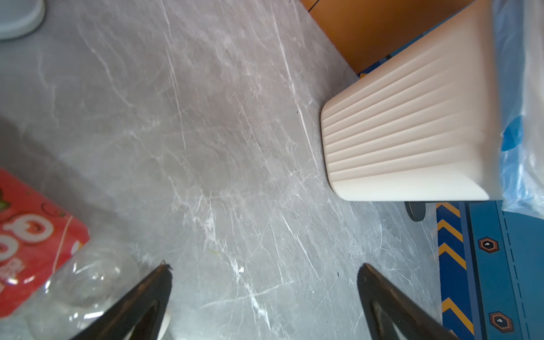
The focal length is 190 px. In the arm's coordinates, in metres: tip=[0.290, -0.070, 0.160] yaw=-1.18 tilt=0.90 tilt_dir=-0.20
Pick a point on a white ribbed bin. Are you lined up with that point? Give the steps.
White ribbed bin: at (410, 128)
Going straight down, the gripper lands at: (186, 245)
Error right in the picture ≈ 0.225 m
Error up in the picture ≈ 0.129 m
Picture right, in the arm's axes = (cos(yaw), sin(yaw)) = (cos(-1.18), sin(-1.18)) = (0.381, -0.925)
Picture up, in the arm's axes = (-sin(yaw), cos(yaw)) = (0.925, 0.381)
Move = error right × picture right + error up × picture up = 0.225 × (0.381, -0.925) + 0.129 × (0.925, 0.381) = (0.205, -0.159) m
Goal = tip + move = (0.290, -0.070) + (0.205, -0.159) = (0.495, -0.229) m
Distance to move = √(0.205² + (-0.159)²) = 0.259 m
Lined up (within 0.02 m)? 0.259 ≥ 0.02, so no
